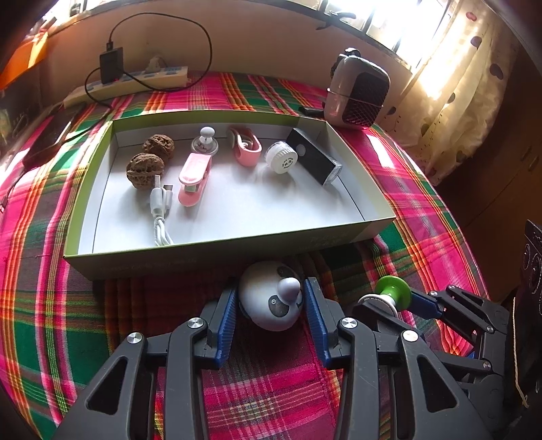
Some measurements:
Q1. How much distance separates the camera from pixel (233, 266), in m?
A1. 0.133

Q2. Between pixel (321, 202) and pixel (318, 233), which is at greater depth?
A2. pixel (321, 202)

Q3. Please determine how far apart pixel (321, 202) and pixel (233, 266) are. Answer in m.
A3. 0.104

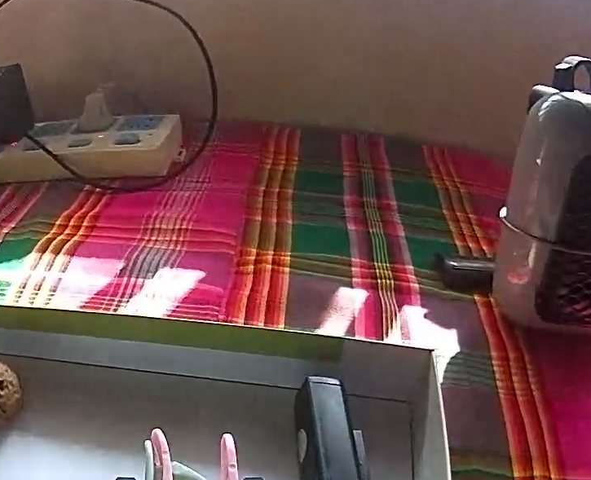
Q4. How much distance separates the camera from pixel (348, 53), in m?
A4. 0.437

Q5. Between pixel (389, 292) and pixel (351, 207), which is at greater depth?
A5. pixel (351, 207)

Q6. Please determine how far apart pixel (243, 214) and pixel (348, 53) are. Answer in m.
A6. 0.205

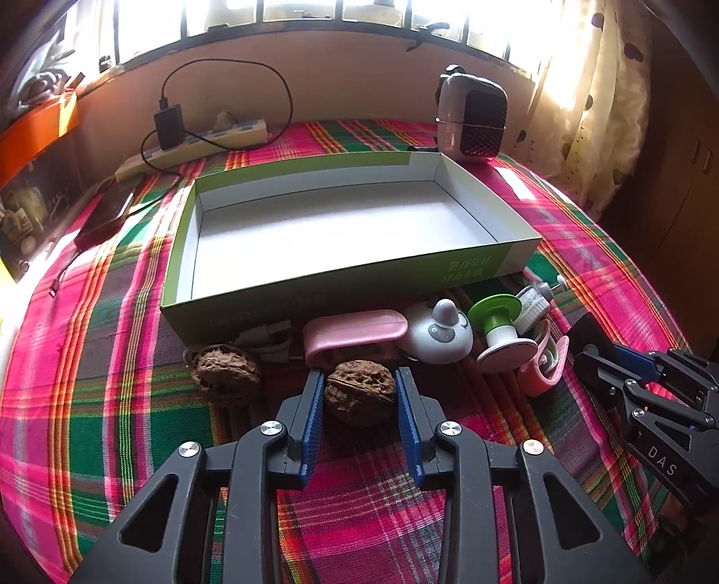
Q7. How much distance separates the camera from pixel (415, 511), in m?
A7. 0.091

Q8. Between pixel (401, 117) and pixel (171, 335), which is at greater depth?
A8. pixel (401, 117)

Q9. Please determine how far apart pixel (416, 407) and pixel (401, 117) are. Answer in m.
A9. 0.588

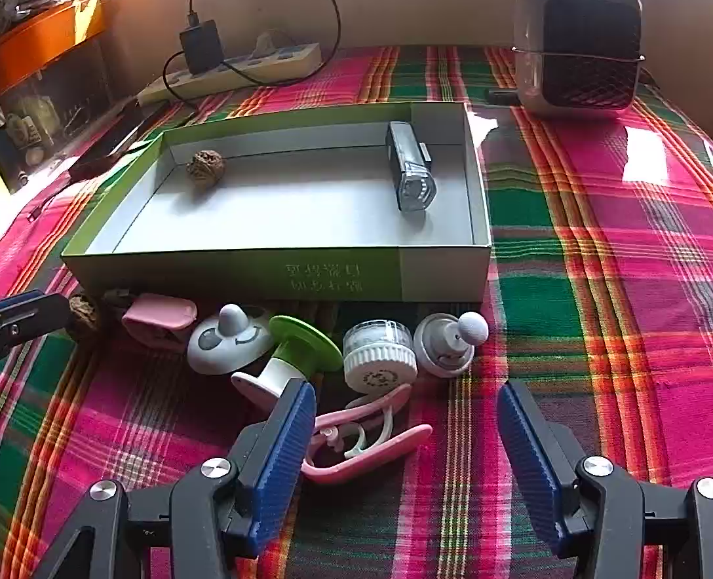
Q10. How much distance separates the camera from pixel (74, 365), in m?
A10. 0.189

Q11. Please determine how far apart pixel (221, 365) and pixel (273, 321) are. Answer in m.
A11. 0.028

